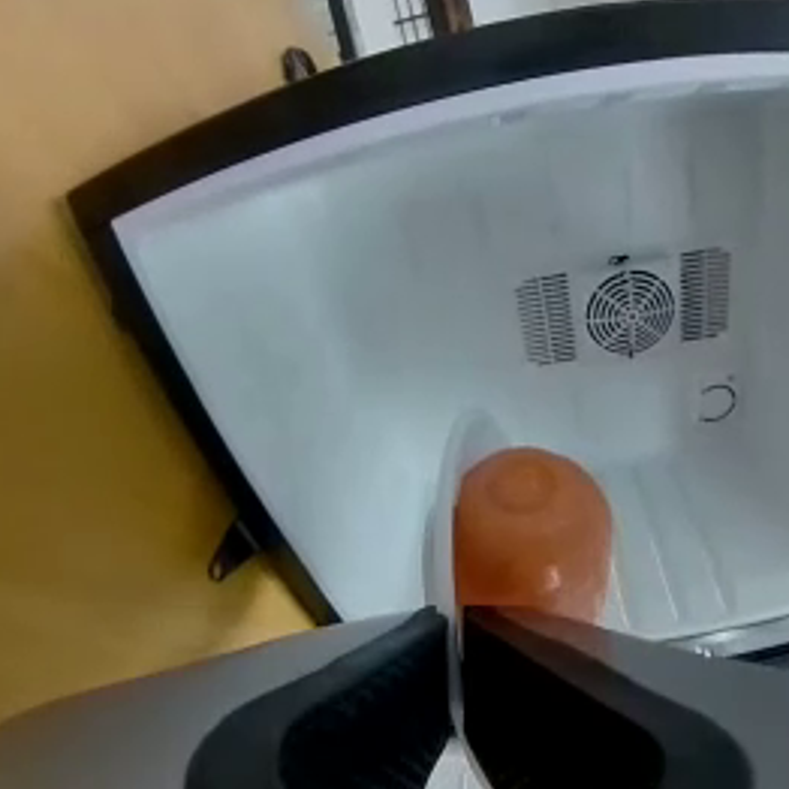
Prompt: What gripper opening do I need for the round vent at pixel (633, 311) (mm)?
Response: 82 mm

